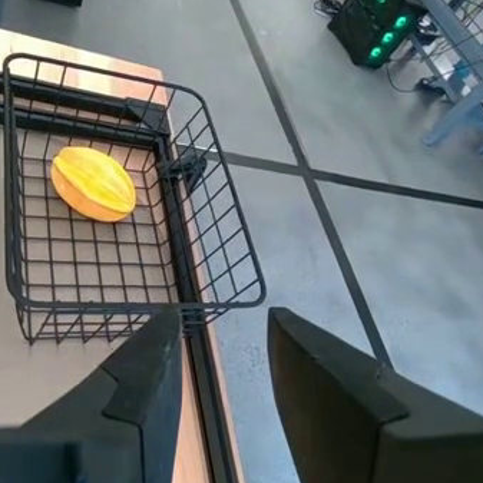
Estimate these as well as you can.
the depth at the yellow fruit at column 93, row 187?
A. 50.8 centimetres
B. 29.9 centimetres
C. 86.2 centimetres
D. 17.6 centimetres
A
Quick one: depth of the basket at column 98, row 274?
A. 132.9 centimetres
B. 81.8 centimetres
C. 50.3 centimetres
C
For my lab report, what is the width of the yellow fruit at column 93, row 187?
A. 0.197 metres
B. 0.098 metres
B
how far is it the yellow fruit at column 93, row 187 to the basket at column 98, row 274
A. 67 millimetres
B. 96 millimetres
B
